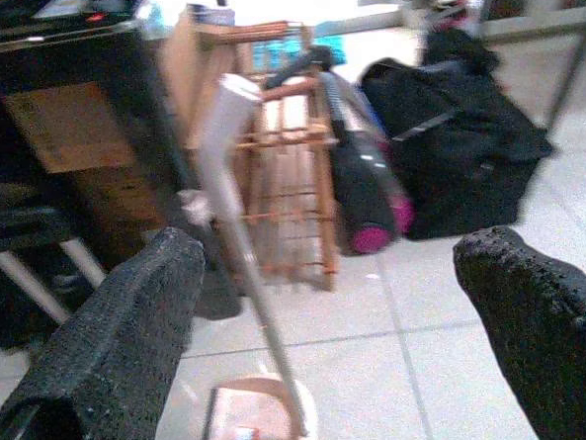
Along the viewing direction, how far away is the spot at (123, 184)?
[1] 89 cm
[2] 175 cm
[3] 45 cm
[1]
So how far away from us is the spot at (333, 109) in this picture?
[1] 267 cm
[2] 88 cm
[3] 153 cm
[2]
What's the 3D distance the spot at (123, 184) to the spot at (172, 365)?
[1] 16 cm
[2] 89 cm
[3] 51 cm
[4] 29 cm
[2]
